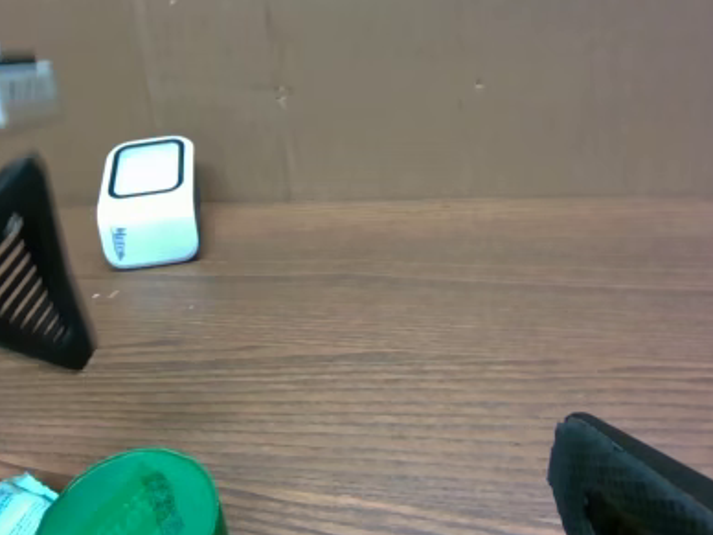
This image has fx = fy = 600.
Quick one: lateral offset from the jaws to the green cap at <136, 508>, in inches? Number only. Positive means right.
-1.9

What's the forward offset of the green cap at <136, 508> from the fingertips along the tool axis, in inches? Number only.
3.1

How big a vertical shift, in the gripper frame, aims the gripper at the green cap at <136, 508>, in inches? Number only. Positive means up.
-4.4

